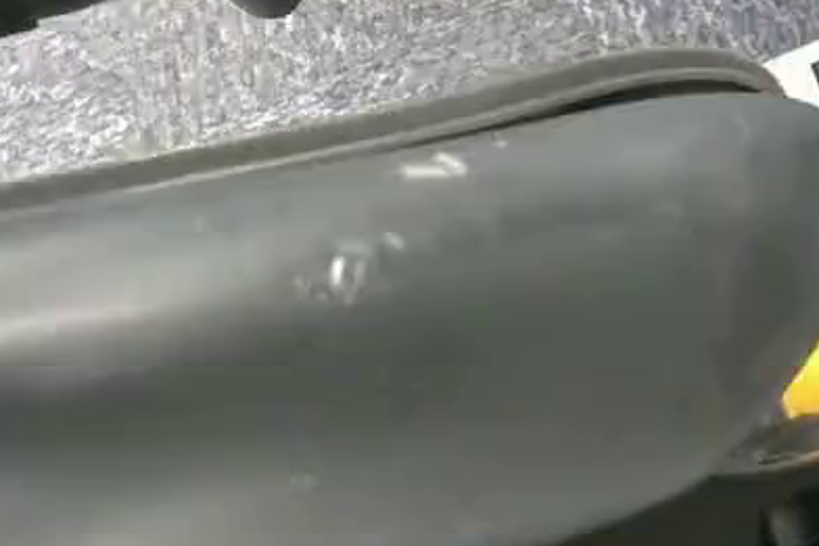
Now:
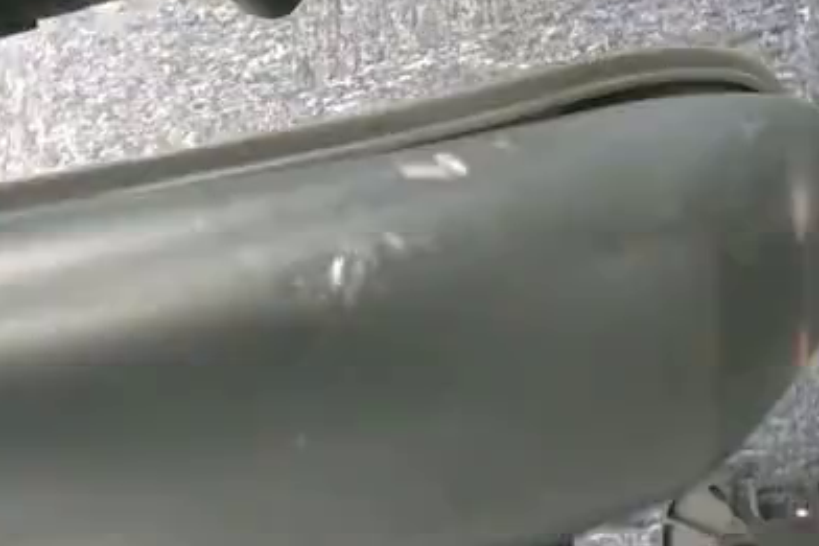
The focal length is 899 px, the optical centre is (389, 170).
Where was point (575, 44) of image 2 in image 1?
[406, 87]
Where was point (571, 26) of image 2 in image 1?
[400, 70]
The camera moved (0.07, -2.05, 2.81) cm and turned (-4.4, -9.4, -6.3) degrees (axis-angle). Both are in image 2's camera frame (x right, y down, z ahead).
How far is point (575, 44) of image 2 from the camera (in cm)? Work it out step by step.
Match in image 1: (406, 87)
Lens distortion: small
Without the rotation = (406, 87) rotated by (4.4, 9.4, 6.3) degrees = (569, 25)
Parallax in y = 25 - 44 = -19 px
Pixels from centre = 25 - 170 = -145 px
Depth = (focal length × move down - pixels from centre × move ahead) / parallax = (899 × (-2.05) - (-145) × 2.81) / (-19) = (-1842.95 - (-407.45)) / (-19) = -1435.5 / (-19) = 75.6 cm
